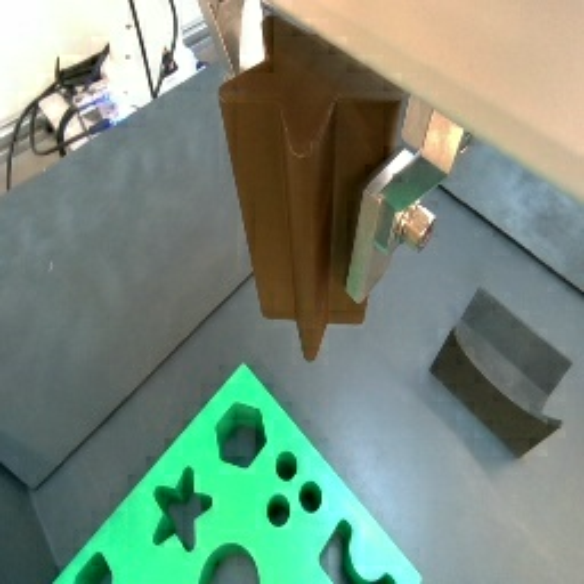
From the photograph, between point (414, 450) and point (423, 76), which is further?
point (414, 450)

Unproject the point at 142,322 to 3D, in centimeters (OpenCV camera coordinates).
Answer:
(-17.4, 2.6, 43.5)

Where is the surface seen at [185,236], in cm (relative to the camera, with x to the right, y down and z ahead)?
(-12.7, -5.6, 45.7)

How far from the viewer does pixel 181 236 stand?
0.454 meters

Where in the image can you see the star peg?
(297, 195)

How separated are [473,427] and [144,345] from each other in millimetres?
404

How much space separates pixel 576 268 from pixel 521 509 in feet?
0.996

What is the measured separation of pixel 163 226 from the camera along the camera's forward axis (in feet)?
1.449

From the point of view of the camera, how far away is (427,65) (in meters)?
0.065

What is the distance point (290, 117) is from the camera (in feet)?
0.350

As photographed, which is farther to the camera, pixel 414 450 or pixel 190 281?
pixel 190 281

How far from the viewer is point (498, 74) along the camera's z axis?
0.197ft

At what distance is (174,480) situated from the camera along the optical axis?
347 millimetres

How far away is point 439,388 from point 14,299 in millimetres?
482

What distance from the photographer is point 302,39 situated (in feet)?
0.391

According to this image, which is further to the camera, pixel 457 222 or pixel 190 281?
pixel 457 222

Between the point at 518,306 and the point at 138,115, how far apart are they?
0.537 m

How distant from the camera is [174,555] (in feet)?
1.044
